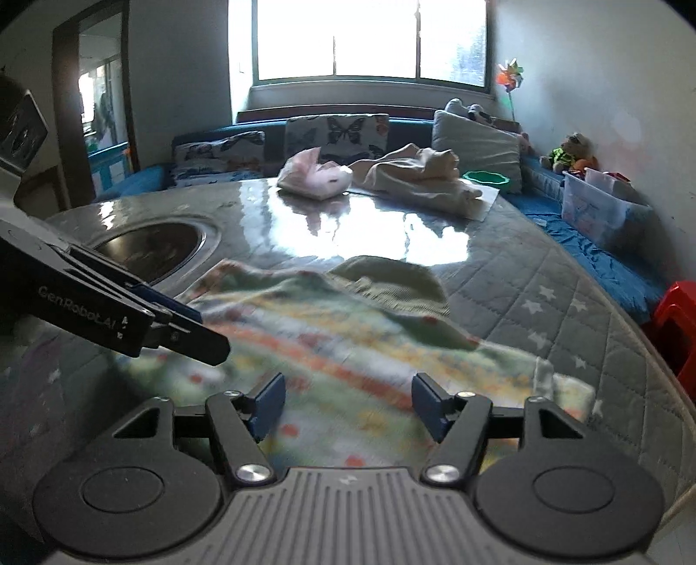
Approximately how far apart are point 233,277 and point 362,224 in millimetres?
204

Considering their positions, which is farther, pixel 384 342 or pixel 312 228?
pixel 312 228

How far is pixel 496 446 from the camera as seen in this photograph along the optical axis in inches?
5.34

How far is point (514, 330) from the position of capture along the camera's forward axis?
24.7cm

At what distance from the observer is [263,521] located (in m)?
0.043

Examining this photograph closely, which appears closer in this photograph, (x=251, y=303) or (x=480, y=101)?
(x=251, y=303)

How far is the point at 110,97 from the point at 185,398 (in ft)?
15.441

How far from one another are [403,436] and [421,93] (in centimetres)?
282.0

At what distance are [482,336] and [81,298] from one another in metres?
0.257

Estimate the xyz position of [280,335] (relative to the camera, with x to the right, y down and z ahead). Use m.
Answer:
(-0.043, 0.022, 0.209)

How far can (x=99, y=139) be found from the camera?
2.717 meters

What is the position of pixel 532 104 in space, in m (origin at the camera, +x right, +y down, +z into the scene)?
(1.335, -1.425, 1.732)

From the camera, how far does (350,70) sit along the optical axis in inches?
88.81

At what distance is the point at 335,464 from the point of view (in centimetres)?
13.5

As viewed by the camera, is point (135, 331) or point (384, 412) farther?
point (384, 412)

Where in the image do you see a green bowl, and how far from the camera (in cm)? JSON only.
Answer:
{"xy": [485, 178], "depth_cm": 160.7}

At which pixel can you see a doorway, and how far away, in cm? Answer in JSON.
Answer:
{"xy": [102, 100], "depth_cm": 255.5}

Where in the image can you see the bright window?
(370,39)

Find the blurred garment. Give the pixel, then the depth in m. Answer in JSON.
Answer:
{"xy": [348, 347], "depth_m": 0.201}

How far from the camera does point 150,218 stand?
499 mm

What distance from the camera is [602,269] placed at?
3.104 feet
